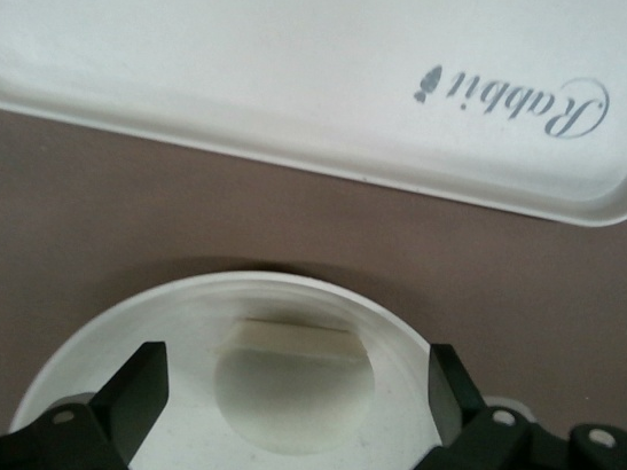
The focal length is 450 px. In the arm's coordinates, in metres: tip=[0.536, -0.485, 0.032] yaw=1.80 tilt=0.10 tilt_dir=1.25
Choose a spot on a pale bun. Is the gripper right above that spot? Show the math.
Pale bun: pixel (294, 409)
Spot straight below the gripper: (297, 356)
Gap right in the picture ≈ -0.001 m
Gap up in the picture ≈ -0.022 m
Picture right, in the arm's axes = (cos(yaw), sin(yaw)) = (cos(1.80), sin(1.80)) = (-0.227, 0.974)
Picture up, in the arm's axes = (-sin(yaw), cos(yaw)) = (-0.974, -0.227)
Move = gap right × picture right + gap up × picture up = -0.001 × (-0.227, 0.974) + (-0.022) × (-0.974, -0.227) = (0.022, 0.004) m
New position = tip + move = (0.536, -0.485) + (0.022, 0.004) = (0.558, -0.481) m
Distance to move = √(0.022² + 0.004²) = 0.022 m
Lined up (within 0.02 m)? 0.022 ≥ 0.02, so no
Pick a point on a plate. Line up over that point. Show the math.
Plate: pixel (83, 362)
Spot straight below the gripper: (297, 356)
Gap right in the picture ≈ -0.086 m
Gap up in the picture ≈ -0.003 m
Picture right, in the arm's axes = (cos(yaw), sin(yaw)) = (cos(1.80), sin(1.80)) = (-0.227, 0.974)
Picture up, in the arm's axes = (-sin(yaw), cos(yaw)) = (-0.974, -0.227)
Move = gap right × picture right + gap up × picture up = -0.086 × (-0.227, 0.974) + (-0.003) × (-0.974, -0.227) = (0.022, -0.083) m
New position = tip + move = (0.536, -0.485) + (0.022, -0.083) = (0.558, -0.568) m
Distance to move = √(0.022² + (-0.083)²) = 0.086 m
Lined up before the move (within 0.02 m)? 0.086 ≥ 0.02, so no
